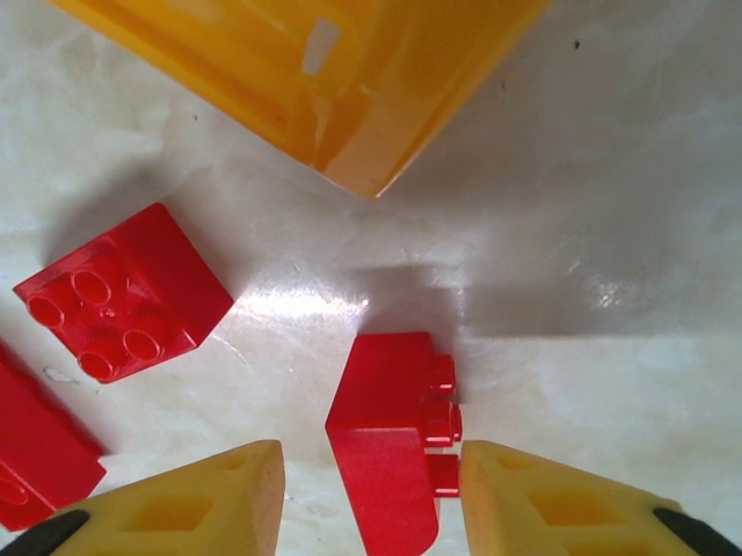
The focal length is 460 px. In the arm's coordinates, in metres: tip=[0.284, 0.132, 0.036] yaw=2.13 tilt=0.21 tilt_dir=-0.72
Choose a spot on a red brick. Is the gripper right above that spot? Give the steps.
Red brick: pixel (388, 452)
Spot straight below the gripper: (374, 455)
Gap right in the image ≈ 0.002 m
Gap up in the image ≈ 0.002 m
Image right, in the arm's axes = (cos(yaw), sin(yaw)) = (cos(2.13), sin(2.13)) = (-0.531, 0.848)
Image up, in the arm's axes = (-sin(yaw), cos(yaw)) = (-0.848, -0.531)
Move = gap right · image right + gap up · image up = 0.002 · (-0.531, 0.848) + 0.002 · (-0.848, -0.531) = (-0.003, 0.001) m
New position = tip + move = (0.284, 0.132) + (-0.003, 0.001) = (0.281, 0.133) m
Distance to move = √((-0.003)² + 0.001²) = 0.003 m
Lined up (within 0.02 m)? 0.003 < 0.02, so yes
